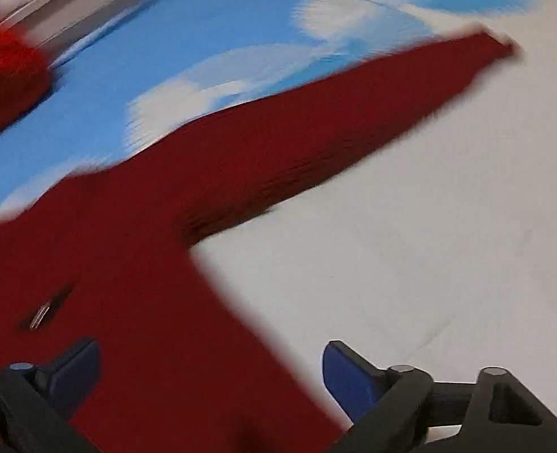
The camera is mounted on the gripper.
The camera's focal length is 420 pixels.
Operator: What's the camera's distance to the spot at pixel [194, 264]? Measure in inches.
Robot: 13.1 inches
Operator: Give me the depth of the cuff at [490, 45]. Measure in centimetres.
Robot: 42.1 centimetres
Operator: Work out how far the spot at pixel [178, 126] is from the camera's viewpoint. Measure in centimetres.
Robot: 49.2 centimetres
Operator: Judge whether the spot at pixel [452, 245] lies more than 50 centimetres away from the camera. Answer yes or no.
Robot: no
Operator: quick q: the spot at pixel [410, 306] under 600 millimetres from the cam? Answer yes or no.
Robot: yes
